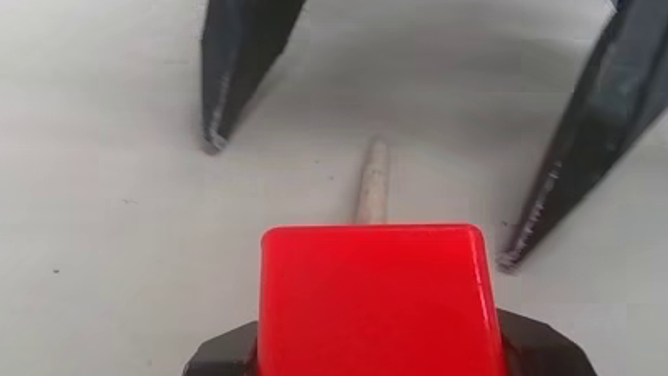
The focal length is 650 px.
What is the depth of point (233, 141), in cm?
14.0
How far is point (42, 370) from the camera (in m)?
0.106
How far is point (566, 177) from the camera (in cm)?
11.0
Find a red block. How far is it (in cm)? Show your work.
Location: (385, 360)
Edges: (258, 371), (505, 371)
Size in pixels = 505 − 258 = 247 px
Actual size ≈ 2.9 cm
Depth = focal length × actual size ÷ size in pixels = 650 × 2.9 ÷ 247 = 7.6 cm
